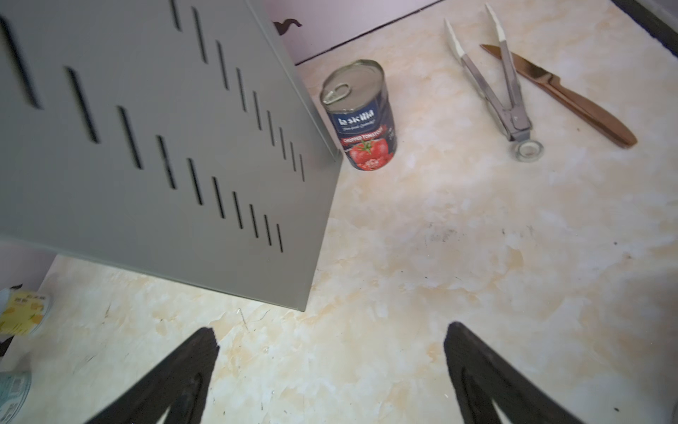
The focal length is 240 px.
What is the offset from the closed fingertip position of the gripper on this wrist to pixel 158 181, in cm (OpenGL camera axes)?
(-9.5, 6.1, -3.9)

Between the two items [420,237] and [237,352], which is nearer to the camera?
[420,237]

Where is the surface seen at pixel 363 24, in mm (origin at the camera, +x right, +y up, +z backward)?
(72, 351, -506)

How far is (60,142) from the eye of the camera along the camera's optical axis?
0.098 meters

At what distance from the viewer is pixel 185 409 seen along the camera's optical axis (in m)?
0.078

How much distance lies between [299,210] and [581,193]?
0.279 m

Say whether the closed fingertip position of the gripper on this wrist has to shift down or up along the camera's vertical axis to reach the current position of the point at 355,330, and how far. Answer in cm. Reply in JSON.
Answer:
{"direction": "down", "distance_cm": 7.8}

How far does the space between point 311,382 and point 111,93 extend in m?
0.275

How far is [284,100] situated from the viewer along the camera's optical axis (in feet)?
0.752

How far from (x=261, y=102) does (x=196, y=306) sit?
0.294m

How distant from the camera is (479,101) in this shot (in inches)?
12.35

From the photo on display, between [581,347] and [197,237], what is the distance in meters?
0.298

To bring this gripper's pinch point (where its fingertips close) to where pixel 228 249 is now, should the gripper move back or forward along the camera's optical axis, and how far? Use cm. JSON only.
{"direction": "forward", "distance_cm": 8.4}

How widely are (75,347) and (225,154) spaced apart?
1.644 feet

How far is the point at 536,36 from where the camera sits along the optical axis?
323 mm

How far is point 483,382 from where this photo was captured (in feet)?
0.240

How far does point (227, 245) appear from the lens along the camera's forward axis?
0.582 feet

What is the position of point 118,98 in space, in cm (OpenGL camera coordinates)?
(-10.2, 4.6, -11.5)

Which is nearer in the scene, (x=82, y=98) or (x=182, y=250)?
(x=82, y=98)

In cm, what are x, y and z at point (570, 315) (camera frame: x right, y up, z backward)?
(19.9, -8.9, -19.6)

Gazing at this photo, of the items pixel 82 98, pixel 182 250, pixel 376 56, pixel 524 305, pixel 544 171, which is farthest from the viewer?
pixel 376 56

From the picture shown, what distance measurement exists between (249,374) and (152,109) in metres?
0.275

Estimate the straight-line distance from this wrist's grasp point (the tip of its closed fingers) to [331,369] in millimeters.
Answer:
188

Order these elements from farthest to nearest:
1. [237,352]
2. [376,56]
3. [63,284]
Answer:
1. [63,284]
2. [376,56]
3. [237,352]

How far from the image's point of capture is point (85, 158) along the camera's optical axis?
0.345 feet

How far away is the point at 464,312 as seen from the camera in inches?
8.80

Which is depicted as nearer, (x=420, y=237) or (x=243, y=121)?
(x=243, y=121)
